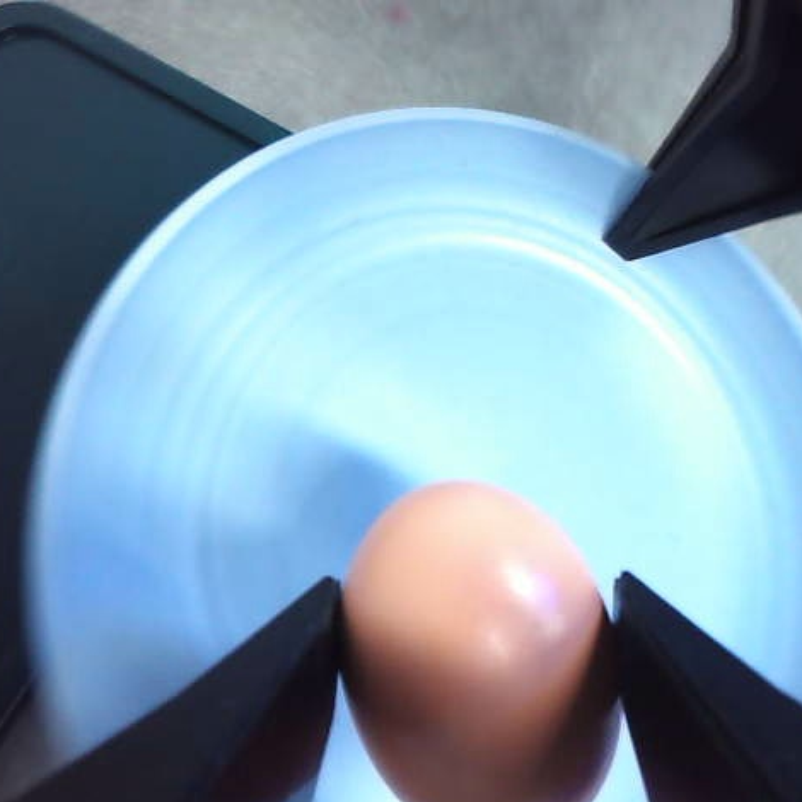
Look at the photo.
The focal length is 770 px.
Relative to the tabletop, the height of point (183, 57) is 0 cm.
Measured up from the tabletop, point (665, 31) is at 0 cm.
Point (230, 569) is 5 cm above the tabletop.
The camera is 26 cm above the tabletop.
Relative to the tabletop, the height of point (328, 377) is 6 cm.
